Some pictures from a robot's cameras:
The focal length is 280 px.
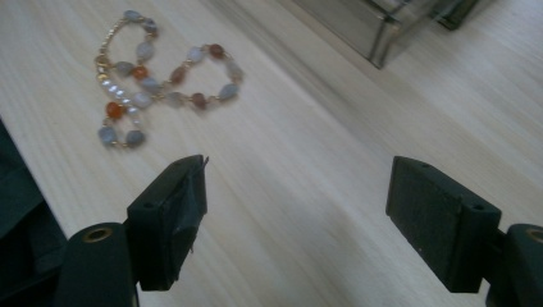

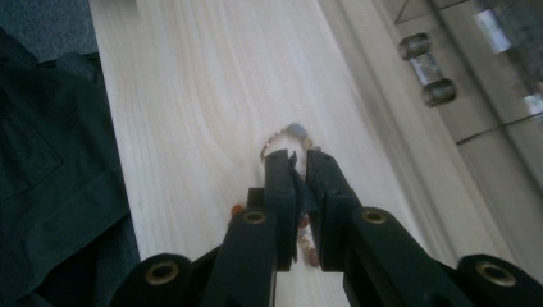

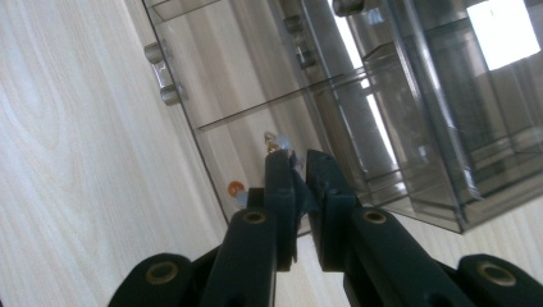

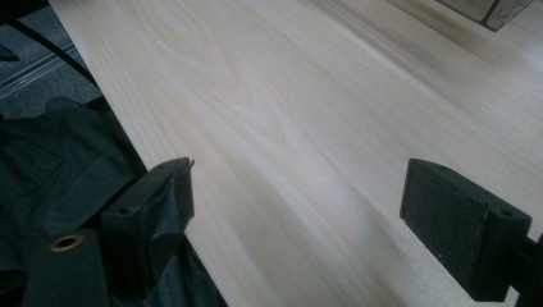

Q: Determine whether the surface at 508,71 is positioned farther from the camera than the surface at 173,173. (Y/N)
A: Y
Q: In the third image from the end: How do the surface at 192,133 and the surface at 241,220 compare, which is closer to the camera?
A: the surface at 241,220
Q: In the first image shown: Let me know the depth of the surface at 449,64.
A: about 6.6 inches
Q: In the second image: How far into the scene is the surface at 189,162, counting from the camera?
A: about 5.9 inches
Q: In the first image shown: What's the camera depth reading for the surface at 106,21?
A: about 7.1 inches
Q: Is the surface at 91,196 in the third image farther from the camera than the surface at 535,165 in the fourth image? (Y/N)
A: Y
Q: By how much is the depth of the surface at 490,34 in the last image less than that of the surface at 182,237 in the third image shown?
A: 1.5 inches
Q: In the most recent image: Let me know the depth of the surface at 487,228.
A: about 2.5 inches
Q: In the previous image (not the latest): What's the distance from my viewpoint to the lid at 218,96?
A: about 7.8 inches
